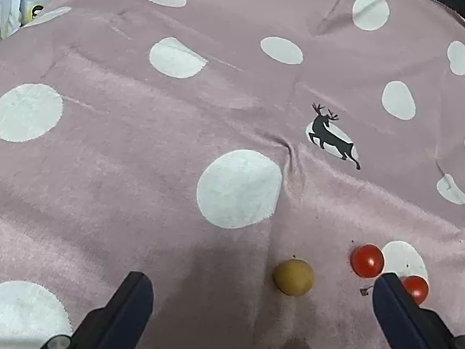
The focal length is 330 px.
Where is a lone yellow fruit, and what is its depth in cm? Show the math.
Location: (293, 277)
Edges: (279, 262), (308, 291)
Apparent span = √((308 − 279)² + (291 − 262)²) = 41 px
True span ≈ 2.9 cm
Depth = focal length × true span ÷ apparent span = 330 × 2.9 ÷ 41 = 23.3 cm
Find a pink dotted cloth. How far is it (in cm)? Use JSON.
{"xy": [105, 160], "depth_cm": 22.5}
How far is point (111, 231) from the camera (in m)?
0.20
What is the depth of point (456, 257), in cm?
31.9
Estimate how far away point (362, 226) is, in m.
0.30
